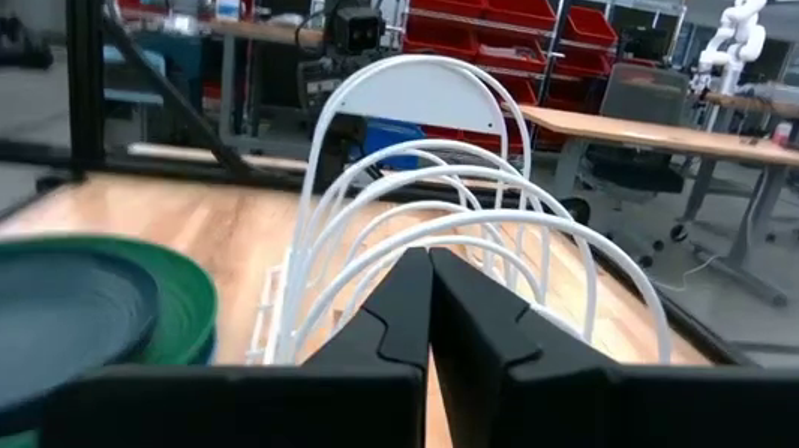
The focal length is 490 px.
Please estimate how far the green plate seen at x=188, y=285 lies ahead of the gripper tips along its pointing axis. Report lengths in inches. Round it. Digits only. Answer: 9
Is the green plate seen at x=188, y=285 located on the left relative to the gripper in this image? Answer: yes
